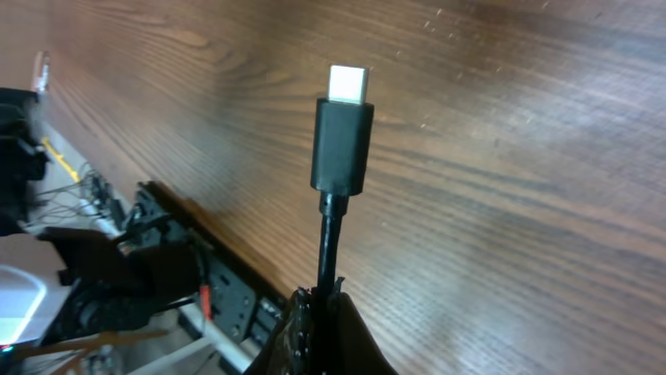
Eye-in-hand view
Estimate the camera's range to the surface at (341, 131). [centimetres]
roughly 8.3 cm
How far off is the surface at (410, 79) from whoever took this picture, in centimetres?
roughly 25.5 cm
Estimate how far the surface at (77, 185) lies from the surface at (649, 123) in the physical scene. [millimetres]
roughly 3329 mm
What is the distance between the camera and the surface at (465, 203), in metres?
roughly 0.240 m
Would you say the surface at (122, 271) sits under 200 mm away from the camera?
nope
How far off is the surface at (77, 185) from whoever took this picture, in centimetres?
roughly 268.3 cm
